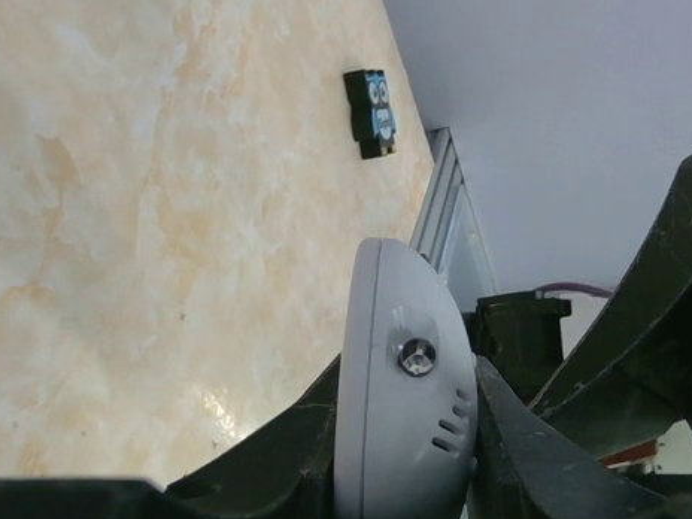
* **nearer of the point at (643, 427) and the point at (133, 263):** point at (643, 427)
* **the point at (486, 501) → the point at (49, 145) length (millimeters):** 232
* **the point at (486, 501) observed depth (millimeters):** 87
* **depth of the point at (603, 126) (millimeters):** 696
